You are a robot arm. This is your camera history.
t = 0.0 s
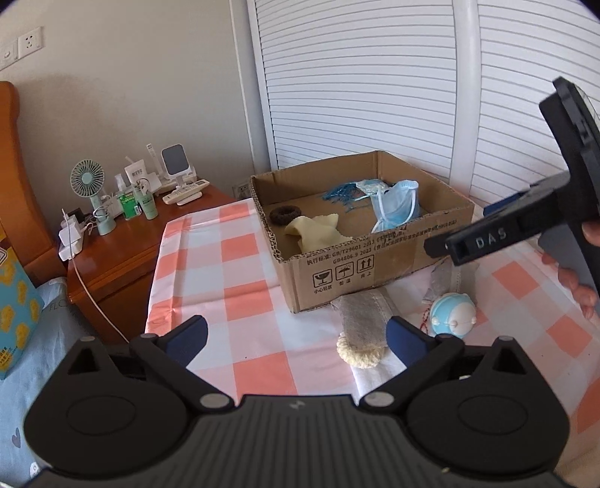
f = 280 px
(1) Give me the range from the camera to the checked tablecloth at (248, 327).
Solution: 29.6 centimetres
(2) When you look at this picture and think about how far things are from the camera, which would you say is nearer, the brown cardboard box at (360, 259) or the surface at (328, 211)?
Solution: the brown cardboard box at (360, 259)
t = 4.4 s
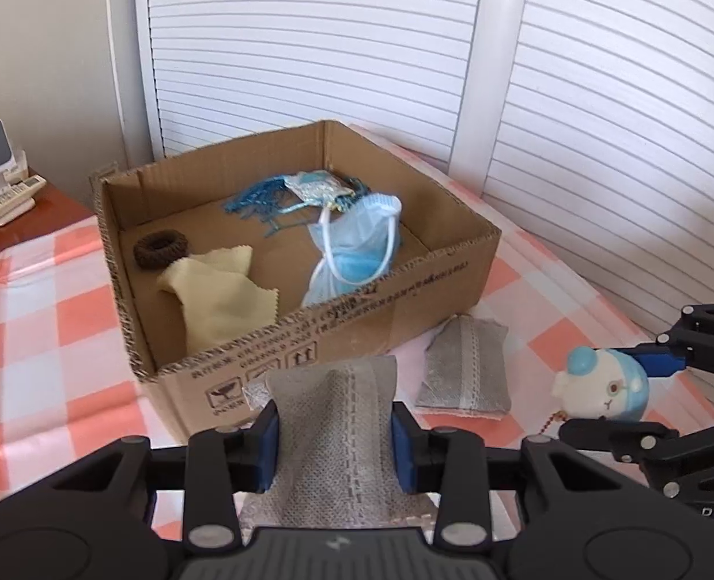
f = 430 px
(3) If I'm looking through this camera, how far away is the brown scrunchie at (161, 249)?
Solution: 32.6 centimetres
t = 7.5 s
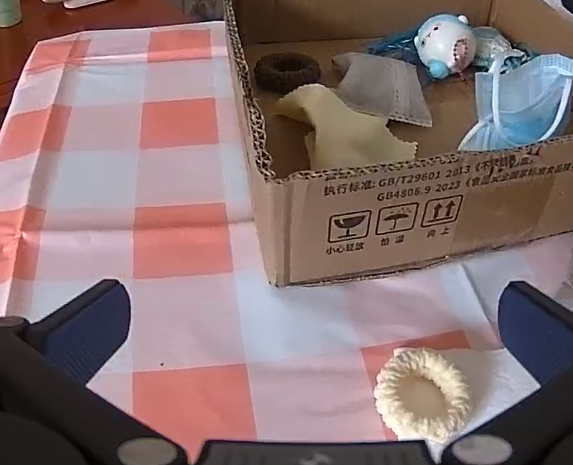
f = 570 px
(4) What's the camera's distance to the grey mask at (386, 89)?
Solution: 36.9 centimetres
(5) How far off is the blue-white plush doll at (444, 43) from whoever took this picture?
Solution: 39.1 centimetres
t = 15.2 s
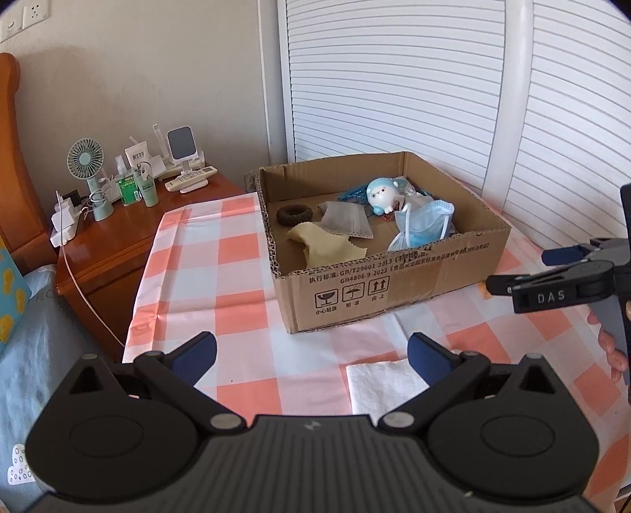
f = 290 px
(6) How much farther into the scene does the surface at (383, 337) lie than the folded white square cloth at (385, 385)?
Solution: 4.4 centimetres
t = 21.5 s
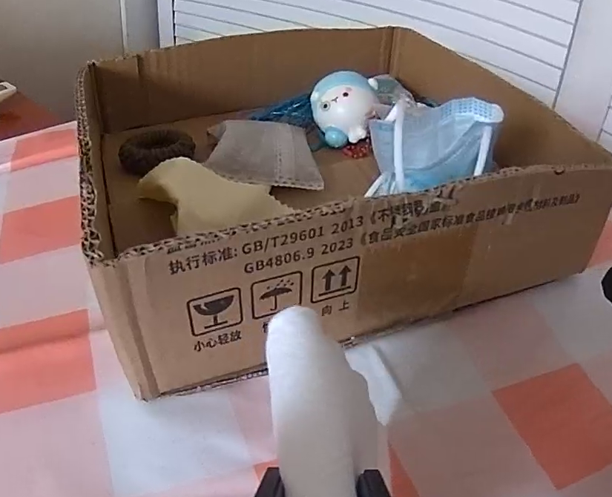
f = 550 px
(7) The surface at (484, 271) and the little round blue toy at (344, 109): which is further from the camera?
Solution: the little round blue toy at (344, 109)
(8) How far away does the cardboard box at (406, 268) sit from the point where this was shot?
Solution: 22.9 centimetres
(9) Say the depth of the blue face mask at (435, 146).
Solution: 24.8 centimetres
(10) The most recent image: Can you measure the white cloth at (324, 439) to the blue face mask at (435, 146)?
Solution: 15.9 centimetres
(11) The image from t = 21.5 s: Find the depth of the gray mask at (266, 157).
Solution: 31.5 centimetres
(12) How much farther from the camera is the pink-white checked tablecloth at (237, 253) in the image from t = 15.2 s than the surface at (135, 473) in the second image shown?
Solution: 30.3 centimetres
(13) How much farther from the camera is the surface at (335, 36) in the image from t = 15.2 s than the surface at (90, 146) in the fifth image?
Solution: 36.0 centimetres
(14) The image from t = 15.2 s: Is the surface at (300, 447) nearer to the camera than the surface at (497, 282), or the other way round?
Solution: the surface at (300, 447)
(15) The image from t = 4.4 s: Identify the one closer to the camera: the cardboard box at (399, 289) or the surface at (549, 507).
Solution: the surface at (549, 507)
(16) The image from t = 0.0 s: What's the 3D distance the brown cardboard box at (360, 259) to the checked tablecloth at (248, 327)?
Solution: 14.1 centimetres
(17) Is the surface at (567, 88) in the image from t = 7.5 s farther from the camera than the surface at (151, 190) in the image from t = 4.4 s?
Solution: no
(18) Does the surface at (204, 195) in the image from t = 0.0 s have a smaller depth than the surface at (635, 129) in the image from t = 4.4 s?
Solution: no
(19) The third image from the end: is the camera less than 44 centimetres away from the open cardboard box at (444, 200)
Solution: yes
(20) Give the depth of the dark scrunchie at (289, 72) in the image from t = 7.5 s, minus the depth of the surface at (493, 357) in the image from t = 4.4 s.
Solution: 12.5 centimetres
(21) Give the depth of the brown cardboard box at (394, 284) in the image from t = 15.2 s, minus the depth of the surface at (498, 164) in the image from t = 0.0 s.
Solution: -14.5 centimetres
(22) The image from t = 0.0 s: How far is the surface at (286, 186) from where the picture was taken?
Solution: 47.6 centimetres
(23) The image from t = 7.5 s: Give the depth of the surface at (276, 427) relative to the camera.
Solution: 24.7 centimetres
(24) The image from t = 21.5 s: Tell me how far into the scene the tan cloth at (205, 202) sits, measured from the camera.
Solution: 25.3 centimetres
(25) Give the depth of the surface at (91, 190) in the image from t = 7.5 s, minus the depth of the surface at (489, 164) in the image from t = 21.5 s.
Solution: 11.1 centimetres
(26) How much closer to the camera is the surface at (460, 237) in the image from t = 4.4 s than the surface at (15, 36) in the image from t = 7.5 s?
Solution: 26.4 centimetres
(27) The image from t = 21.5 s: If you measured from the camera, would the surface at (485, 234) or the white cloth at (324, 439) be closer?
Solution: the white cloth at (324, 439)
